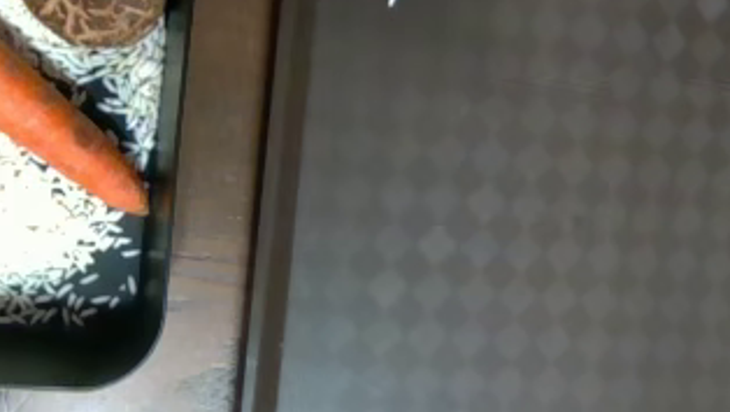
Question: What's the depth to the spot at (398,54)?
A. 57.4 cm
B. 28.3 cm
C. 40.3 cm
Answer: B

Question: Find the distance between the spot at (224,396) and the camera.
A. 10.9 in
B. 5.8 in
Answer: A

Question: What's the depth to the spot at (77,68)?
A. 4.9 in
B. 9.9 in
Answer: B

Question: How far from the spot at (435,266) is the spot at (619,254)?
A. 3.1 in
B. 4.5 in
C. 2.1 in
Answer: A

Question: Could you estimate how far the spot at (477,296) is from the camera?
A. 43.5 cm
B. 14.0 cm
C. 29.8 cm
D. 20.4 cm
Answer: C

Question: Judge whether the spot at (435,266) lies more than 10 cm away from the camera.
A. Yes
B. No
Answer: A

